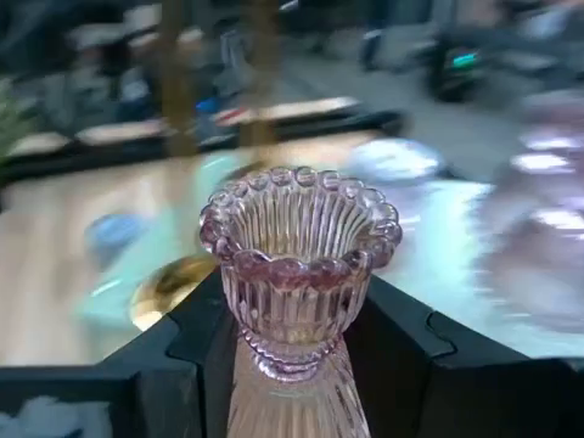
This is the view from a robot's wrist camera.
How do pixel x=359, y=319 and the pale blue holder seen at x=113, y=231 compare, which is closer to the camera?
pixel x=359, y=319
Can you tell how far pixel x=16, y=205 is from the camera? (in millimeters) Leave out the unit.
530
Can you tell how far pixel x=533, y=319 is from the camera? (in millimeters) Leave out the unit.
228
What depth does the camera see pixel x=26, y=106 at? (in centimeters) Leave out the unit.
48.4
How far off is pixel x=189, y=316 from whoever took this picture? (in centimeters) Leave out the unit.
7.2
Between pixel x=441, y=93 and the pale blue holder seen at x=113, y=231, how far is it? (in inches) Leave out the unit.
138.6
